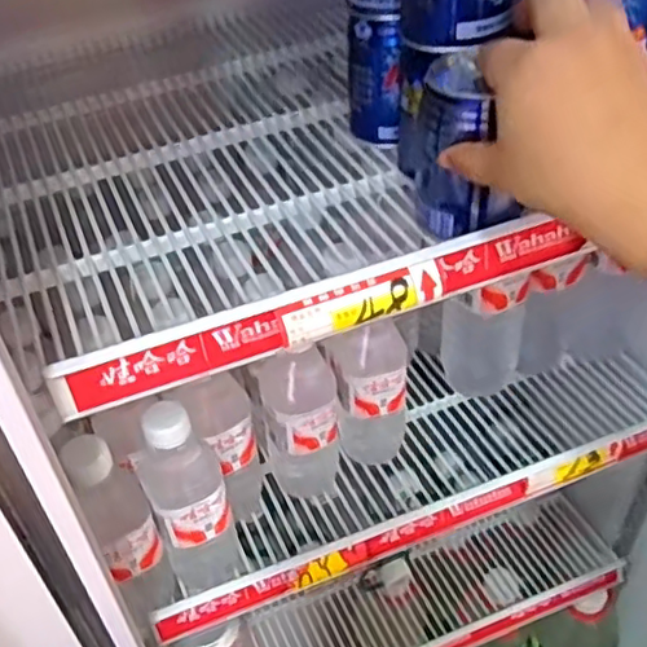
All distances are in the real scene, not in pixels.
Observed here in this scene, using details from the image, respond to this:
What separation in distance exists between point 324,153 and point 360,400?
8.83 inches

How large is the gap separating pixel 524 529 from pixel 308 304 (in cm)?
58.4

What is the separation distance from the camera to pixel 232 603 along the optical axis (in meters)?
0.565

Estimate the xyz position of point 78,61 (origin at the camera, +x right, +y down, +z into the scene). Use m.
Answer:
(-0.241, -0.252, 0.758)

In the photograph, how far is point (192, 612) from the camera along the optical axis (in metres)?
0.553

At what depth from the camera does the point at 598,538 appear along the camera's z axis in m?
0.870

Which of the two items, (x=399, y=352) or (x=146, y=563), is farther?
(x=399, y=352)

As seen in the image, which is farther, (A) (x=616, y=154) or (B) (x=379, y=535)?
(B) (x=379, y=535)

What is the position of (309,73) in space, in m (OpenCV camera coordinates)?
(-0.016, -0.241, 0.773)

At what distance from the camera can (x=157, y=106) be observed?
768mm

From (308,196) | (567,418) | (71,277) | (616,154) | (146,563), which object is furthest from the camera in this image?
(567,418)

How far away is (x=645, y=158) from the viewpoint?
338 millimetres

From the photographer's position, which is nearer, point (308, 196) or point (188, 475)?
point (188, 475)

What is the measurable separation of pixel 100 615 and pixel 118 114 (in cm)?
51.3

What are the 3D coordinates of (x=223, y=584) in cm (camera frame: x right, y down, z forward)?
(-7.9, 20.6, 57.4)

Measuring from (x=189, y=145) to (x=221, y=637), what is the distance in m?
0.447

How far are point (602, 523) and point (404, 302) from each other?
577 millimetres

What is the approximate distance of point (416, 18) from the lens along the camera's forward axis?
18.41 inches

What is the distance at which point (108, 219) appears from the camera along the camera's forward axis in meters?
0.631

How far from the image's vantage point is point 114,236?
61.2cm

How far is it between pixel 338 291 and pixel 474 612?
564mm

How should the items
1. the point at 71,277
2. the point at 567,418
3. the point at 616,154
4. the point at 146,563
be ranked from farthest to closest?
1. the point at 567,418
2. the point at 71,277
3. the point at 146,563
4. the point at 616,154

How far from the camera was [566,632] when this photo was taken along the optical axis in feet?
2.806
